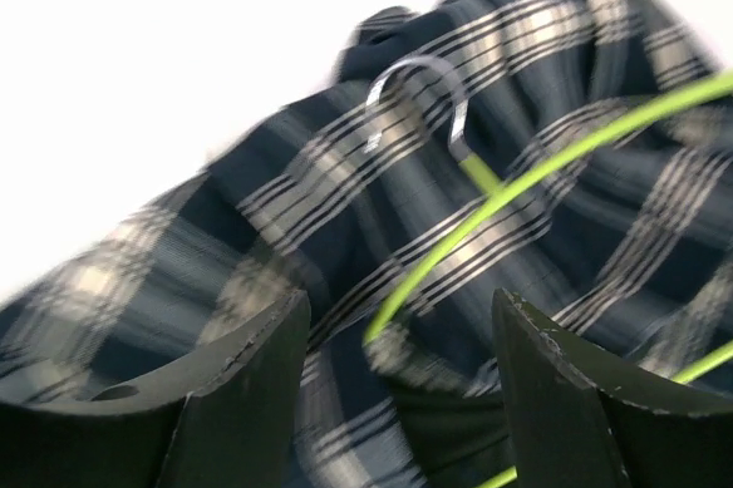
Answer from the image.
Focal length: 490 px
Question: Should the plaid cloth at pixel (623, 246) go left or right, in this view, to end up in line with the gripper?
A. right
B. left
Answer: B

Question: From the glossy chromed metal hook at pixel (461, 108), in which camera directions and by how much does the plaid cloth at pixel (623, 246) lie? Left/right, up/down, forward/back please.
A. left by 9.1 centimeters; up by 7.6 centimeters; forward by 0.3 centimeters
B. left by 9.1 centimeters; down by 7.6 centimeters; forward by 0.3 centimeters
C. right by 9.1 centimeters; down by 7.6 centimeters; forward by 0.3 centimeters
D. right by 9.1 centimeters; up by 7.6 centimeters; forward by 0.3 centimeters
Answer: C

